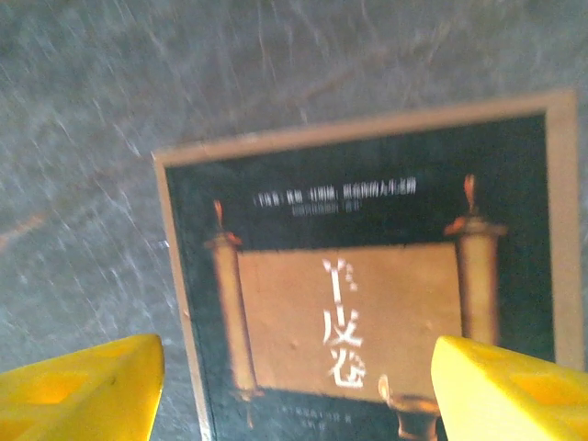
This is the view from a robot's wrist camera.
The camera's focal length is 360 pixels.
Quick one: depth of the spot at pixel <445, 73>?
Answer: About 0.121 metres.
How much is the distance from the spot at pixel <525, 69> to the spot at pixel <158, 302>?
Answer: About 0.179 metres.
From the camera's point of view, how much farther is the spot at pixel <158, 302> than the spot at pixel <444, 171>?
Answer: About 0.055 metres.
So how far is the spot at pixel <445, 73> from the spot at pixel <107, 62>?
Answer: About 0.146 metres.
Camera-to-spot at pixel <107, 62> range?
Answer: About 0.164 metres.
